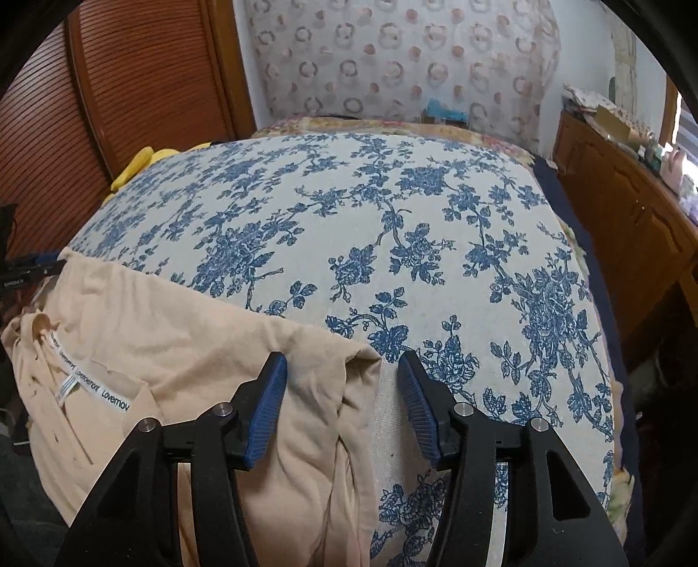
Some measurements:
Point (x=363, y=87) appears at a camera distance of 156.8 centimeters.
Between point (x=304, y=503) and point (x=172, y=255), the nearer to the camera turns out to be point (x=304, y=503).
Ranking point (x=411, y=282) and point (x=329, y=486) by depth, the farther comes out as point (x=411, y=282).
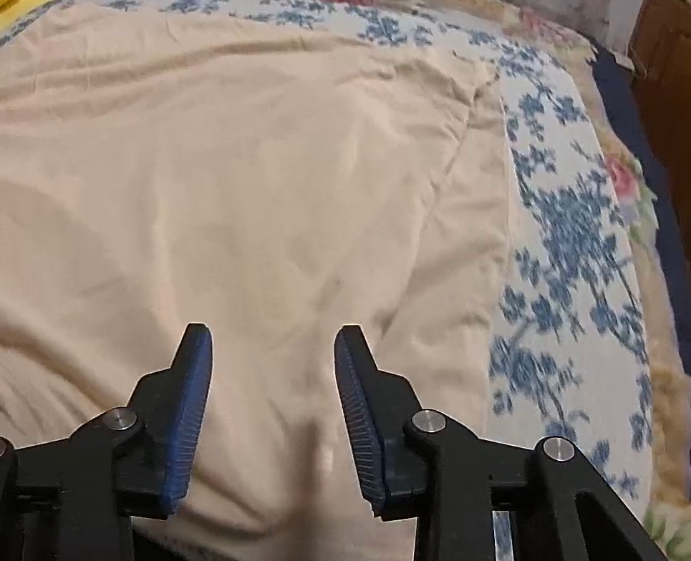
Point (x=541, y=418) appears at a camera distance of 18.4 centimeters.
Between point (x=483, y=42) and point (x=174, y=395), the nearer to the camera turns out to be point (x=174, y=395).
Ranking point (x=200, y=228) and point (x=211, y=438) by depth, the farther comes out as point (x=200, y=228).
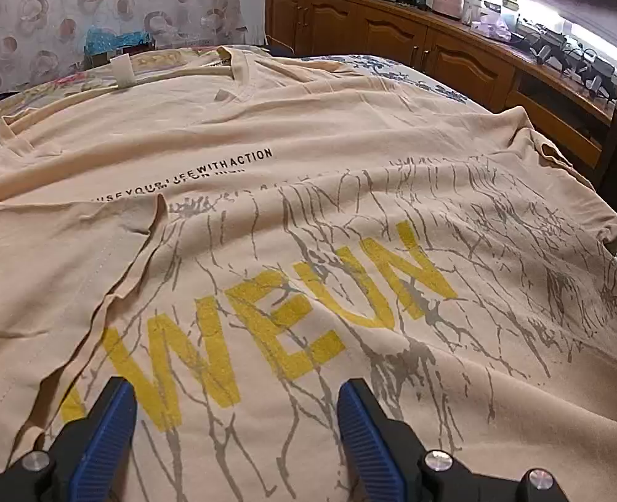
Point (x=468, y=161) appears at a camera distance of 24.6 centimeters.
Between point (x=483, y=447) and point (x=55, y=28), the nearer to the camera turns out to be point (x=483, y=447).
Ranking point (x=90, y=274) and point (x=420, y=219) by depth, the farther comes out as point (x=420, y=219).
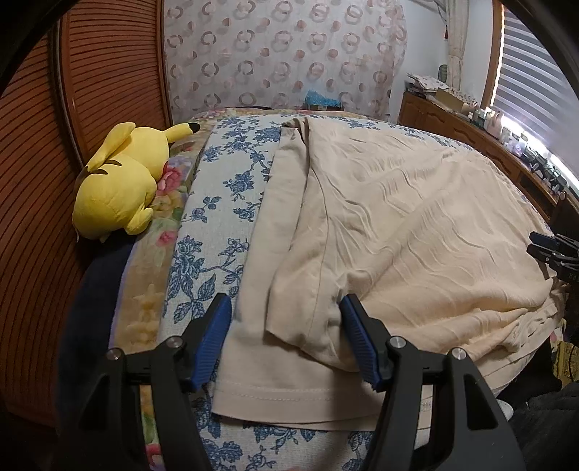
Point (x=343, y=276) appears at a camera distance of 12.0 centimeters.
Between point (x=123, y=185) and point (x=310, y=95), the nearer to the camera turns out to be point (x=123, y=185).
Ranking point (x=152, y=180) and point (x=250, y=69) by depth, the farther comes out as point (x=250, y=69).
